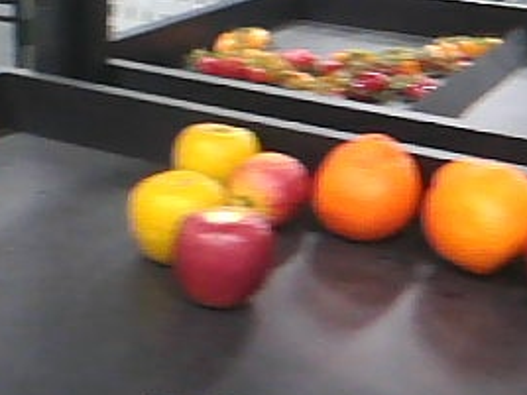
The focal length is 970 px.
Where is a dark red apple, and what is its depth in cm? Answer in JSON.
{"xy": [270, 183], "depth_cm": 88.0}
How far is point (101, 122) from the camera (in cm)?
109.2
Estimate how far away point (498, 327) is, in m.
0.748
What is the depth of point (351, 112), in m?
1.046
